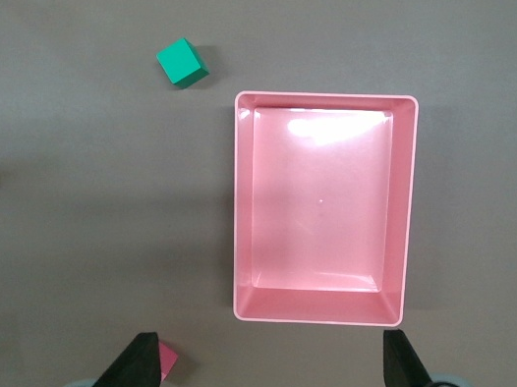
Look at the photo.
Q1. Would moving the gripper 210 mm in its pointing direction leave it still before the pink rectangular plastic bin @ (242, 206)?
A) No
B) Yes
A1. B

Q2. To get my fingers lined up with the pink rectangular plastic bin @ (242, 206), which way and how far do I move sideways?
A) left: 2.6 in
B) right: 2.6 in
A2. A

